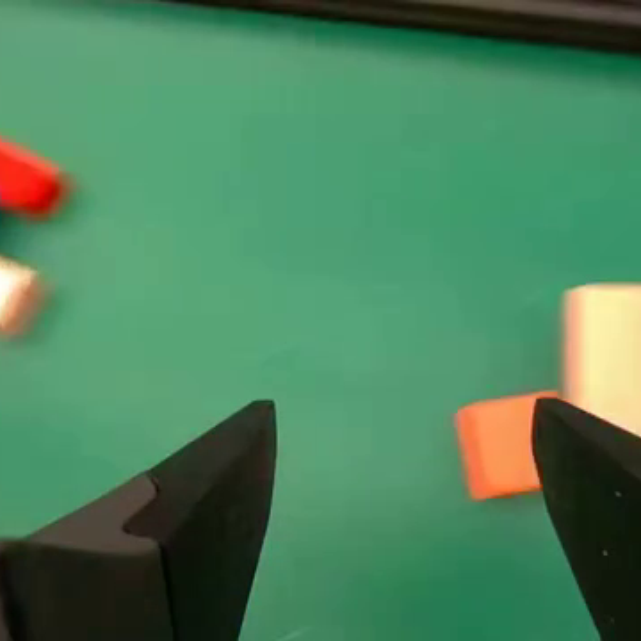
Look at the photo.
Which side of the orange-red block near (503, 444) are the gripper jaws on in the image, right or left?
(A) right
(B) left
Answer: B
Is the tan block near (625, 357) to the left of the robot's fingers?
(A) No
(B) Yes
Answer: A
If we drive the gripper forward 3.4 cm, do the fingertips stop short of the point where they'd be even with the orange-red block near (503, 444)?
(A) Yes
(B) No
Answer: A
